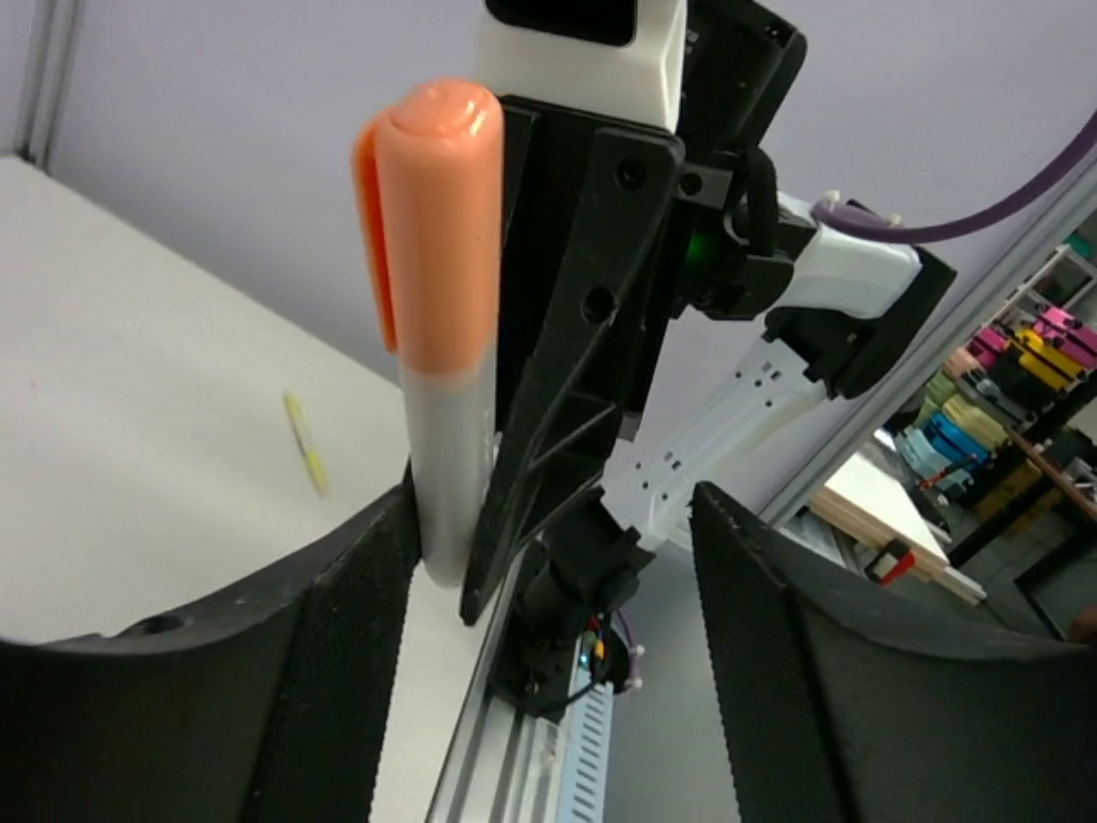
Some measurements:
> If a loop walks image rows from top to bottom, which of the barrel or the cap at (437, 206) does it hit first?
the cap
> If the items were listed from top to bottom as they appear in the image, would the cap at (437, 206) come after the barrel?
no
